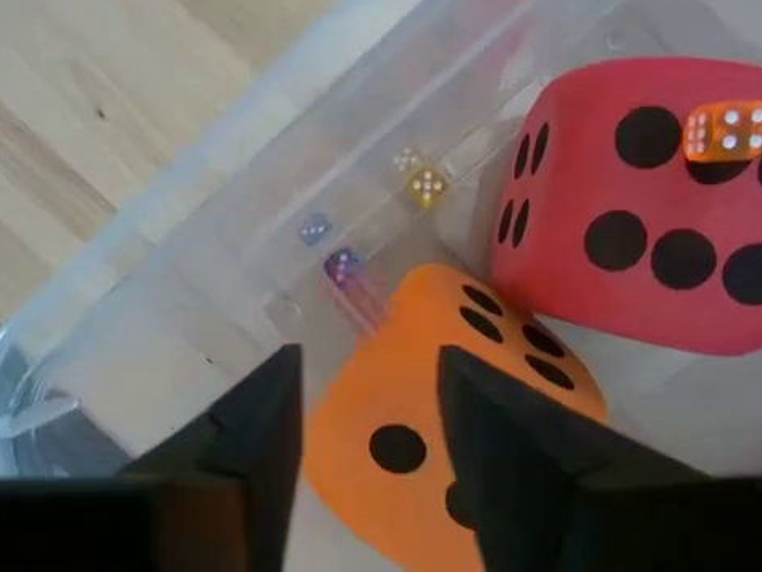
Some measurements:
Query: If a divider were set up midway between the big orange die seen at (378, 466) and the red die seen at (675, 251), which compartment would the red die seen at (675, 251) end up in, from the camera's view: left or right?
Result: Right
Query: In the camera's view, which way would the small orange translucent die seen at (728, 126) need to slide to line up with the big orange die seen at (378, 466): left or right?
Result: Left
